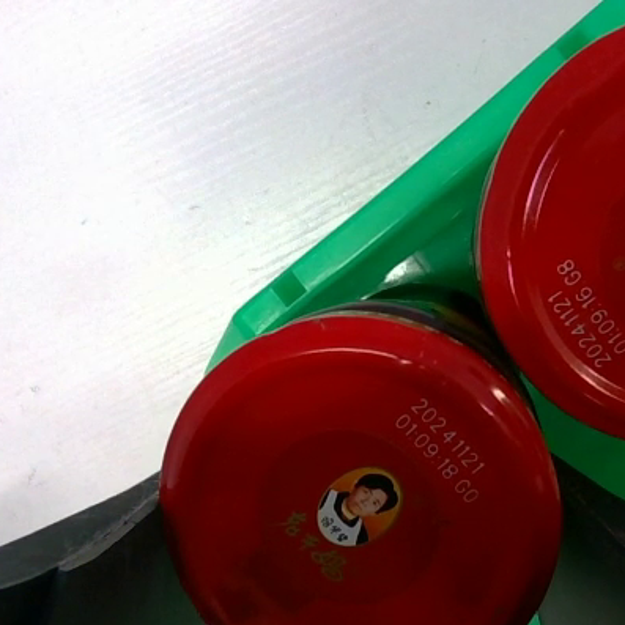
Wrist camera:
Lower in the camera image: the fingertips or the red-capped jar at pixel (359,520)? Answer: The red-capped jar at pixel (359,520).
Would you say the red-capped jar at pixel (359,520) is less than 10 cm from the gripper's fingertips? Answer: Yes.
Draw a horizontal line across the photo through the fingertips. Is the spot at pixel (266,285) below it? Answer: No.
